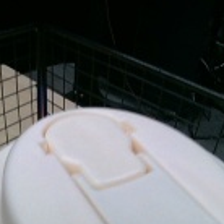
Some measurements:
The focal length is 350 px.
Operator: What's the range from the camera to the lid located at (x=129, y=215), in centimeters? Return JSON.
Robot: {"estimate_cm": 7.8}
Operator: In this image, which is closer: the surface at (x=33, y=188) or the surface at (x=193, y=44)? Return JSON.
Robot: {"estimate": "surface at (x=33, y=188)"}
Operator: Measure the lid located at (x=129, y=215) to the surface at (x=12, y=75), straight line. Measure in centimeters. Return JSON.
Robot: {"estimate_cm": 47.6}
Operator: which one is more distant the surface at (x=43, y=192) or the surface at (x=188, y=30)
Return JSON.
Robot: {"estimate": "surface at (x=188, y=30)"}
Operator: Not the pixel distance, the real one: how far is the surface at (x=188, y=30) from the surface at (x=193, y=44), in centimeters? Return JSON.
Robot: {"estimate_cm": 6.6}
